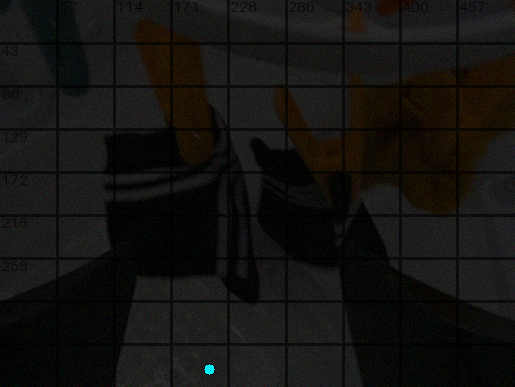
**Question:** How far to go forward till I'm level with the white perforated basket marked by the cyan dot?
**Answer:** 29 millimetres in the pointing direction.

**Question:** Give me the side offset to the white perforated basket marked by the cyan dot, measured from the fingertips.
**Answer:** 34 millimetres to the left, more or less.

